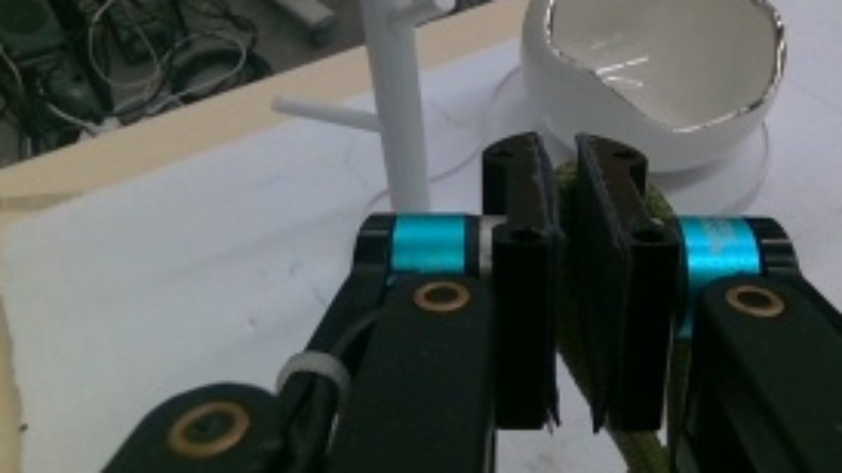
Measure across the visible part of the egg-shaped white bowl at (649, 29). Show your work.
Actual size ≈ 13.0 cm
Edges: (526, 15), (776, 89)
Size in the image = √((776 - 526)² + (89 - 15)²) = 261 px
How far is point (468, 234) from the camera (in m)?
0.085
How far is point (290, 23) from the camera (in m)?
1.740
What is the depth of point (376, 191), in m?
0.379
